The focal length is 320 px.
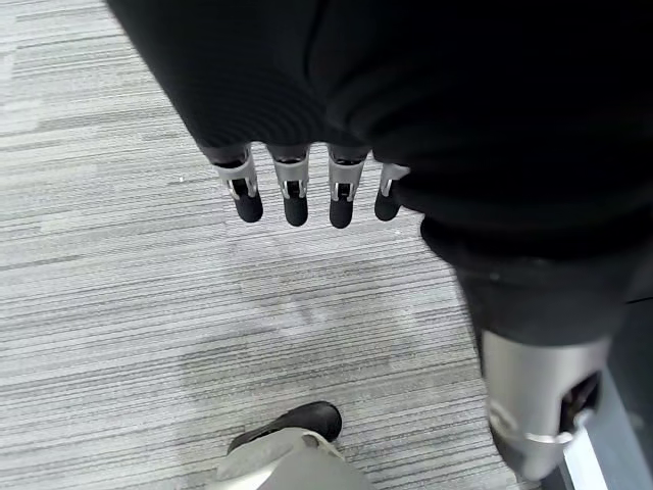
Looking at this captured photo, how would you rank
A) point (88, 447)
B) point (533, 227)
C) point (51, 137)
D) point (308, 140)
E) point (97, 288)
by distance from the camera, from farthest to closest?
point (51, 137), point (97, 288), point (88, 447), point (308, 140), point (533, 227)

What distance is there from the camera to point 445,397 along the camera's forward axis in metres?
0.557

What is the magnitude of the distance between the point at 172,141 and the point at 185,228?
0.217 metres

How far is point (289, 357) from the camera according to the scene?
1.853 feet

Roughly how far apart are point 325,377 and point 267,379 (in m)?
0.101

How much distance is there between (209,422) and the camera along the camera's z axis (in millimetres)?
527

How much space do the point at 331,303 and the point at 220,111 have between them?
1.769 feet

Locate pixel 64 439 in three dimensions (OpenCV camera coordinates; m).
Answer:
(-0.427, 0.282, 0.508)

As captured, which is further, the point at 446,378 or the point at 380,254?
the point at 380,254

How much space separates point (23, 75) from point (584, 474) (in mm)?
1327

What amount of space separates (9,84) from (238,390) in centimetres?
90.2

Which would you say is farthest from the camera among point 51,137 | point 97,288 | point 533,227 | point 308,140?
point 51,137

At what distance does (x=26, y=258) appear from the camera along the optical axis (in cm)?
60.2

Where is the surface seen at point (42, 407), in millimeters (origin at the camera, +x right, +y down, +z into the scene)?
(-475, 238, 521)

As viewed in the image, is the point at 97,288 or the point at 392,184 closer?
the point at 392,184

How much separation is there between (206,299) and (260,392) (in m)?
0.195

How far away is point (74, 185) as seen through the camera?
0.659 metres

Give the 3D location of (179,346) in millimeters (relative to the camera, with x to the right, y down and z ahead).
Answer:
(-269, 147, 563)

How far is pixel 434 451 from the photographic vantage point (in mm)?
529

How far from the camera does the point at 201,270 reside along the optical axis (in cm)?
61.0

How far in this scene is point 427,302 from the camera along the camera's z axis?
0.610 metres

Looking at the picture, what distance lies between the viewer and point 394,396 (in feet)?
1.814

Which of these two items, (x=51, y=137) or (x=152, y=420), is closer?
(x=152, y=420)
